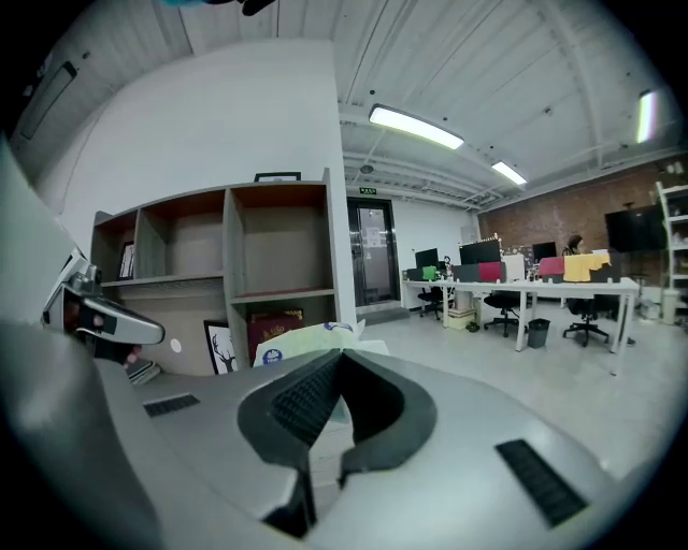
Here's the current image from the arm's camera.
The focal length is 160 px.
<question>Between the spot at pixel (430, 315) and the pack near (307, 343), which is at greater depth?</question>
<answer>Between the pack near (307, 343) and the spot at pixel (430, 315), the one that lies farther from the camera is the spot at pixel (430, 315).</answer>
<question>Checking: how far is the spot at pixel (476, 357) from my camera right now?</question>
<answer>The spot at pixel (476, 357) lies at roughly 1.4m from the camera.</answer>
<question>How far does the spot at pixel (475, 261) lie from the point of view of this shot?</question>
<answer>The photo places the spot at pixel (475, 261) at a depth of 1.8m.</answer>
